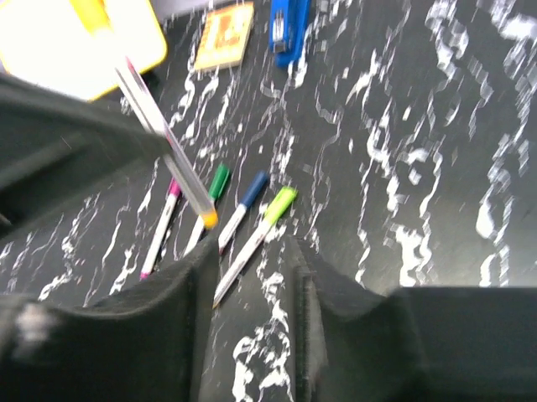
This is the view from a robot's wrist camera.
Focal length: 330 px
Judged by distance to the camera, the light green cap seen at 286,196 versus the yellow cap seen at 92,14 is farther.
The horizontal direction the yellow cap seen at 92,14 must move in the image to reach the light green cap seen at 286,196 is right.
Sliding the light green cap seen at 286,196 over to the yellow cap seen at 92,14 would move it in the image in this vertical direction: up.
